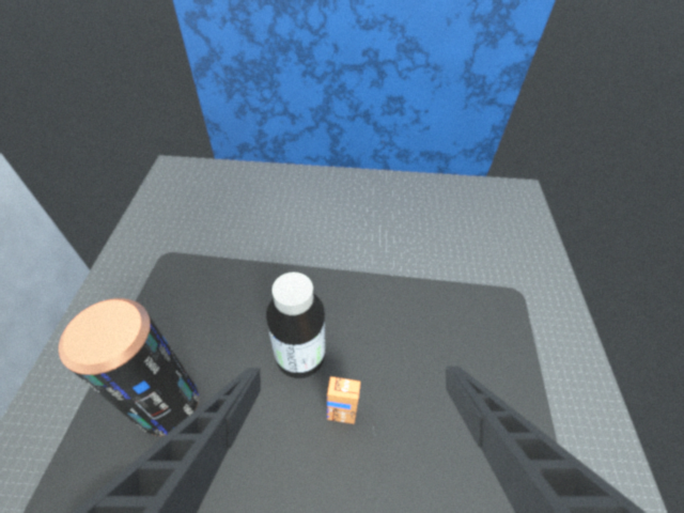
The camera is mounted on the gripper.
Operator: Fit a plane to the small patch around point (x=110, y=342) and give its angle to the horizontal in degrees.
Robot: 0
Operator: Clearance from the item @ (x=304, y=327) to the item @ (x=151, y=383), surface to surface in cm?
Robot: 7
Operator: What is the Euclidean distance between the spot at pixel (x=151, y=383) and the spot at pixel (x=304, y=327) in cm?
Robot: 11
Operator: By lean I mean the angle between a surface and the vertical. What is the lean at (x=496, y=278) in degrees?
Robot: 90
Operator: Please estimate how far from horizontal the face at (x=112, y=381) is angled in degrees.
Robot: 90
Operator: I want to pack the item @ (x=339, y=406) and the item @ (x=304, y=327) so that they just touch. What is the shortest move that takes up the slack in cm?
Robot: 3
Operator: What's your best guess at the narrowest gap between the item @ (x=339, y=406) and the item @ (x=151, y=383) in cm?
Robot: 11
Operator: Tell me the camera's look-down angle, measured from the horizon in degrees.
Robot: 50
